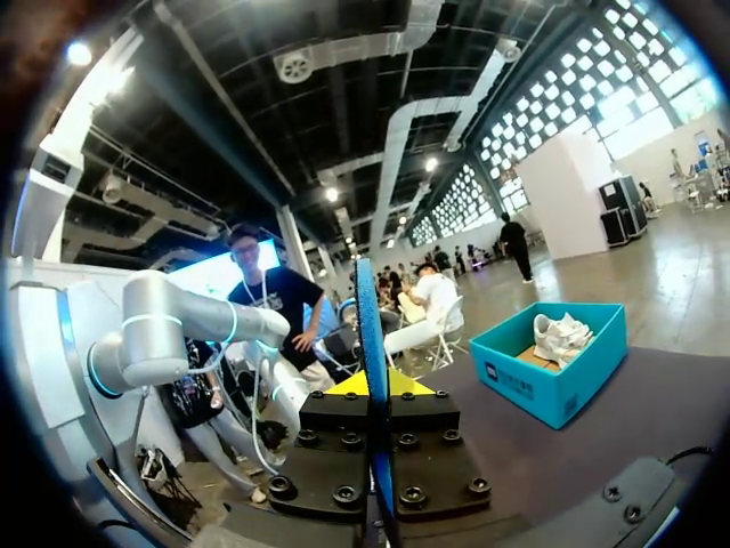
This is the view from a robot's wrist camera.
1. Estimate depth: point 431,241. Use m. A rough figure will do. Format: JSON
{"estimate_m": 7.5}
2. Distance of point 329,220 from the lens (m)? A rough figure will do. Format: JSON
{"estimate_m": 7.5}
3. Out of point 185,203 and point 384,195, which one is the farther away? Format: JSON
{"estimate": "point 384,195"}
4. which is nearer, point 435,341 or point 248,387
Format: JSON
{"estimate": "point 435,341"}
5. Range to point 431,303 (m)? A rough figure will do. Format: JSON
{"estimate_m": 2.3}
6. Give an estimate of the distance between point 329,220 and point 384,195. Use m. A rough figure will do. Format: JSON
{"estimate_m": 2.0}
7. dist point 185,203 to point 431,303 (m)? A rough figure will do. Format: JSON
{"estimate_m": 5.7}
